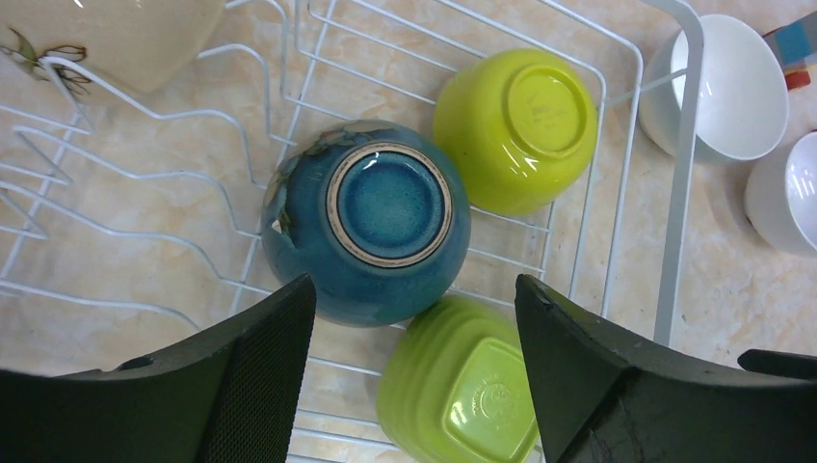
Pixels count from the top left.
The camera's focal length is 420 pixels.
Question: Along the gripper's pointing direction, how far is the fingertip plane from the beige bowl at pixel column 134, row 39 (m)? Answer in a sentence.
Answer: Along the gripper's pointing direction, the beige bowl at pixel column 134, row 39 lies ahead of the fingertips by 0.089 metres.

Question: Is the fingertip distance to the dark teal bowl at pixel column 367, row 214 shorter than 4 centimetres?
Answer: no

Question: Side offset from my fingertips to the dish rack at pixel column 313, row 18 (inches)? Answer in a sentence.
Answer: The arm's lateral step to align the jaws with the dish rack at pixel column 313, row 18 is 2.9 inches to the left.

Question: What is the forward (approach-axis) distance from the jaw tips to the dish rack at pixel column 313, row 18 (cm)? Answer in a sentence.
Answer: Along the tool axis, the dish rack at pixel column 313, row 18 sits beyond the tool tip by 22.6 centimetres.

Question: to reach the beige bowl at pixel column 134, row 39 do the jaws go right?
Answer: no

